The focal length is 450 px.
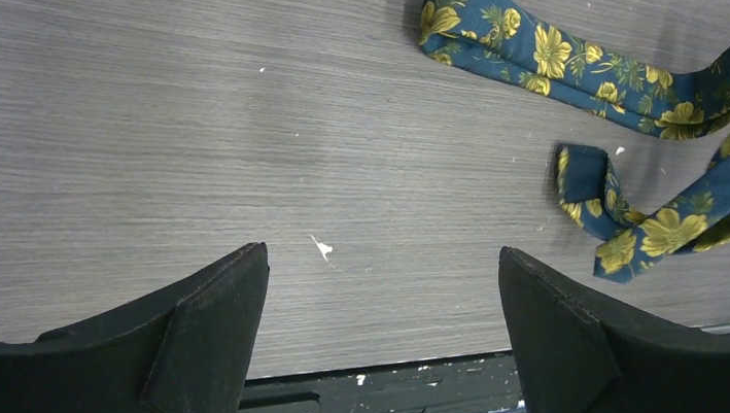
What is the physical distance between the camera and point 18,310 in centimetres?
27.0

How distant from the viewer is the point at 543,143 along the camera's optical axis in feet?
1.178

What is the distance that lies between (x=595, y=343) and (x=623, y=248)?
1.040 ft

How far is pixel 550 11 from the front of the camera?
1.084 ft

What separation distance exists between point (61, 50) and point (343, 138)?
0.540ft

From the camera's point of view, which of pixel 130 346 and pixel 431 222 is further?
pixel 431 222

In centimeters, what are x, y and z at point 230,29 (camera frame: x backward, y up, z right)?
(-26.6, 10.5, -8.0)

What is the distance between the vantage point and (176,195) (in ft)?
0.922

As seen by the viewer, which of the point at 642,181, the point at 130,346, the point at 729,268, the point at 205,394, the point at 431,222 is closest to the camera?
the point at 130,346

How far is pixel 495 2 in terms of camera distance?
0.916 feet

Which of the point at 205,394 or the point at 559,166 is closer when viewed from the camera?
the point at 205,394

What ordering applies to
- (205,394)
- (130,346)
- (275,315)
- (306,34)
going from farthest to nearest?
1. (275,315)
2. (306,34)
3. (205,394)
4. (130,346)

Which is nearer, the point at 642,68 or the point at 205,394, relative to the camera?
the point at 205,394

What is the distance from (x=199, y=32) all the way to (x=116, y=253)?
0.142m

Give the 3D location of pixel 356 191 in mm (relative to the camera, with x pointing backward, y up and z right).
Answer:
(-318, 11, -5)

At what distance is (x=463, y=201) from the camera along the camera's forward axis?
0.349m

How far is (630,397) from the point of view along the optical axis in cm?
6.6

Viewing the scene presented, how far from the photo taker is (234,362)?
0.119 metres

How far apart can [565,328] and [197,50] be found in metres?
0.251

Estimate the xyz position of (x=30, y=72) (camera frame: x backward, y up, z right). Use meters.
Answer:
(-0.242, 0.071, -0.177)

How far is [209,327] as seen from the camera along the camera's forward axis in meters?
0.103

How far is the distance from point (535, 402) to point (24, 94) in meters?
0.283

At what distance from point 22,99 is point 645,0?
17.66 inches
